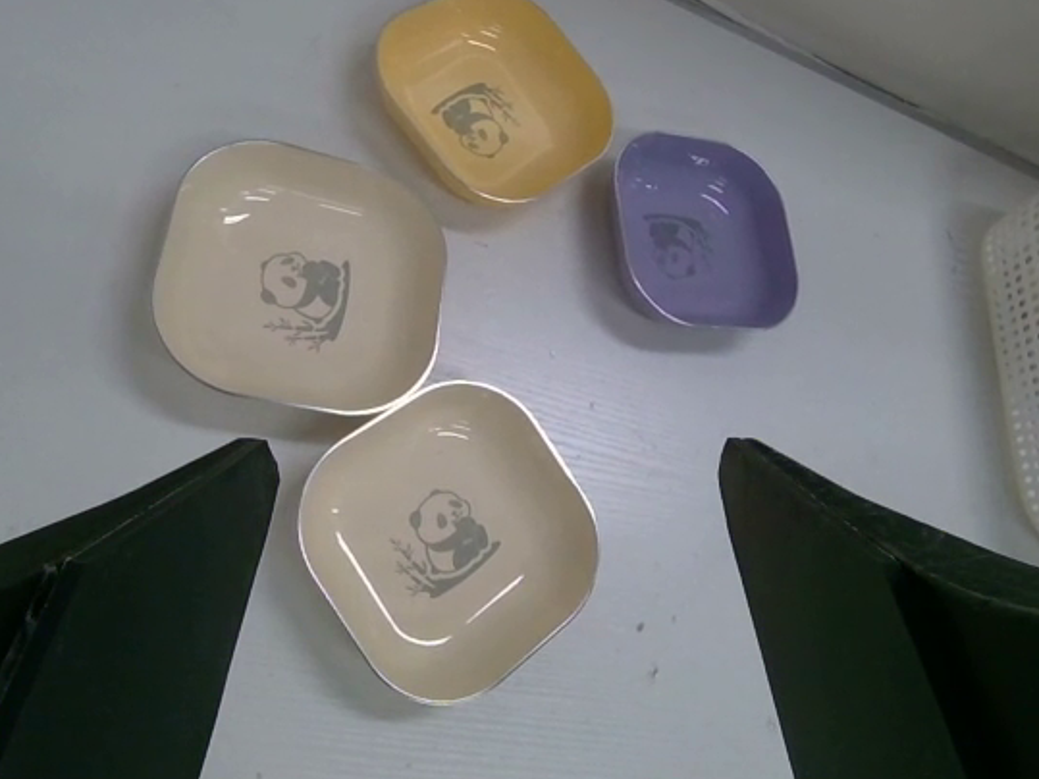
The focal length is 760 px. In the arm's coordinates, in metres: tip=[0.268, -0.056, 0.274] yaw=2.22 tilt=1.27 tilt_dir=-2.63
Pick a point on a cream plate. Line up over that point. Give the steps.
Cream plate: pixel (448, 525)
Going straight down, the gripper lands at: (306, 570)
Offset right in the picture ≈ 0.074 m
Offset up in the picture ≈ 0.026 m
Picture right, in the arm's axes = (cos(yaw), sin(yaw)) = (cos(2.22), sin(2.22)) = (-0.605, 0.797)
Picture up, in the arm's axes = (-sin(yaw), cos(yaw)) = (-0.797, -0.605)
Move = offset right × picture right + offset up × picture up = 0.074 × (-0.605, 0.797) + 0.026 × (-0.797, -0.605) = (-0.065, 0.043) m
Goal = tip + move = (0.268, -0.056) + (-0.065, 0.043) = (0.203, -0.013) m
Length of the move = √((-0.065)² + 0.043²) = 0.078 m
Lined up before the move (within 0.02 m)? 0.078 ≥ 0.02, so no
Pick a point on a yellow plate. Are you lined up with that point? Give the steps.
Yellow plate: pixel (486, 81)
Going straight down, the gripper lands at: (306, 570)
Offset right in the picture ≈ 0.088 m
Offset up in the picture ≈ 0.321 m
Picture right, in the arm's axes = (cos(yaw), sin(yaw)) = (cos(2.22), sin(2.22)) = (-0.605, 0.797)
Picture up, in the arm's axes = (-sin(yaw), cos(yaw)) = (-0.797, -0.605)
Move = offset right × picture right + offset up × picture up = 0.088 × (-0.605, 0.797) + 0.321 × (-0.797, -0.605) = (-0.309, -0.124) m
Goal = tip + move = (0.268, -0.056) + (-0.309, -0.124) = (-0.041, -0.180) m
Length of the move = √((-0.309)² + (-0.124)²) = 0.333 m
Lined up (within 0.02 m)? 0.333 ≥ 0.02, so no
